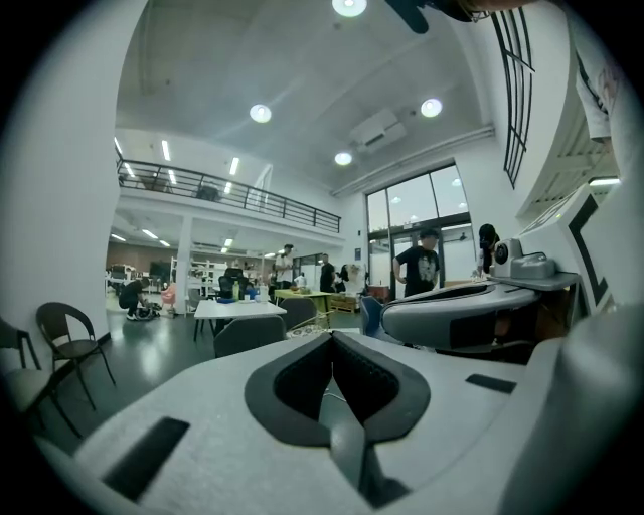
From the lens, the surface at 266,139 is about 4.00 metres away.
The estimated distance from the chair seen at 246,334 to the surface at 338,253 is 5.72 metres.
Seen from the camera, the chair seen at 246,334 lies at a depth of 0.72 metres.
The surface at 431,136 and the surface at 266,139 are 5.15 metres apart.
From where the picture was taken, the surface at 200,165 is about 4.65 metres away.
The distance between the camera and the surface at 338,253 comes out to 6.35 metres.
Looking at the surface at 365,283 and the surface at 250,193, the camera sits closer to the surface at 250,193.
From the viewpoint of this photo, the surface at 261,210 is 4.58 metres away.
